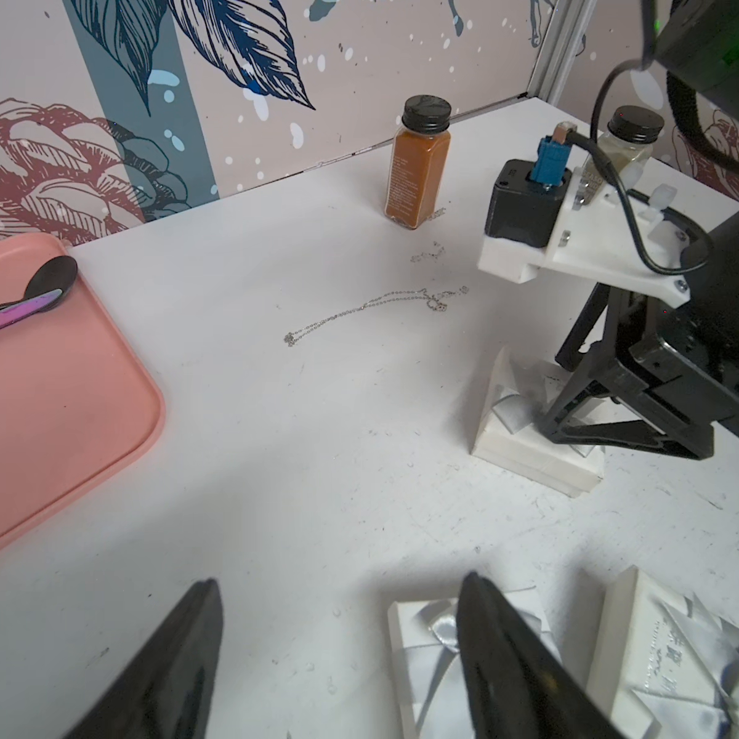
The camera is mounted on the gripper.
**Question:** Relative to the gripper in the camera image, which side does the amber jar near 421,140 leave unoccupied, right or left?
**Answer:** Left.

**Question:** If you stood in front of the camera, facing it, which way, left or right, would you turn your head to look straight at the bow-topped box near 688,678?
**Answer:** Left.

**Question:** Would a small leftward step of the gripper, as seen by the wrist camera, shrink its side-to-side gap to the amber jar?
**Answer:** No.

